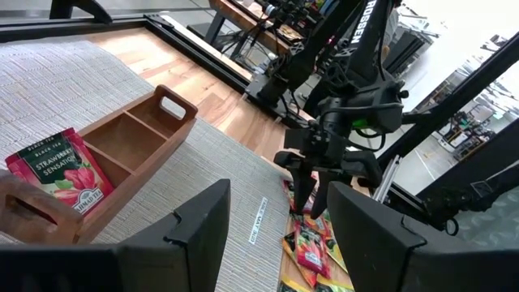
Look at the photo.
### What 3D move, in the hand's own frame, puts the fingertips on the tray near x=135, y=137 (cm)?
left 17.5 centimeters, down 4.8 centimeters, forward 22.8 centimeters

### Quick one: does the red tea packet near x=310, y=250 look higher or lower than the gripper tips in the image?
lower

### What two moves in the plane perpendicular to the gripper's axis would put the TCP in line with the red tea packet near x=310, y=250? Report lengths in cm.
right 6.4 centimeters, down 22.4 centimeters

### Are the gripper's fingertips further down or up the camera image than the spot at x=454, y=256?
up

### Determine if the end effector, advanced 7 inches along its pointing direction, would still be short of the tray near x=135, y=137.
yes

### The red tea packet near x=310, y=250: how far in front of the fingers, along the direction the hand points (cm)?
22.3 centimeters

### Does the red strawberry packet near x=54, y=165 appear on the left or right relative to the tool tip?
left

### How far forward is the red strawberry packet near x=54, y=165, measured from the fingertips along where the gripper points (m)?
0.109 meters

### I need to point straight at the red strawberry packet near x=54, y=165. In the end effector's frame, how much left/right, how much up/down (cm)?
left 18.9 centimeters, down 3.5 centimeters

